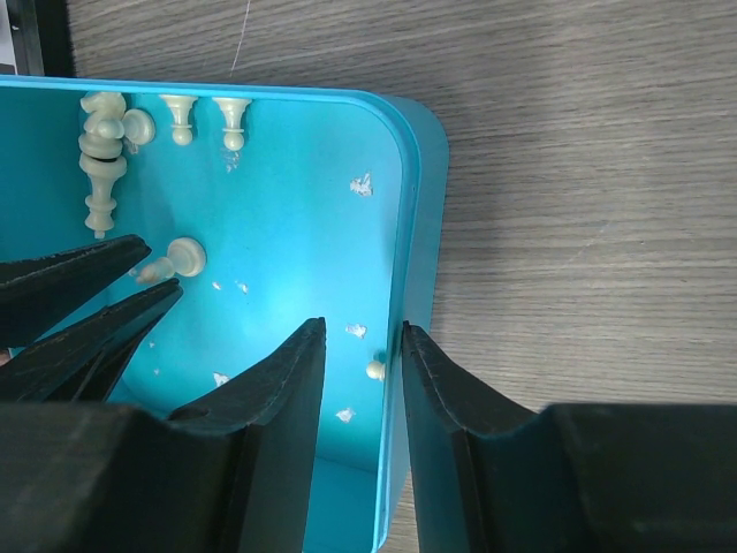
Q: For moving the blue tray @ 301,247 to the white pawn @ 232,106, state the direction in the image: up or down.
A: up
Q: In the wrist camera image, which vertical direction is the white pawn @ 232,106 from the small pawn @ 185,259? Reply with down or up.
A: up
Q: Horizontally in the frame, is the hand to the right or left of the small pawn @ 185,259?
A: right
Q: Tell me whether the small pawn @ 185,259 is left or right of the blue tray @ 301,247 in the image.
A: left
Q: Which horizontal side of the robot's hand does the white pawn @ 232,106 occupy in the photo?
A: left
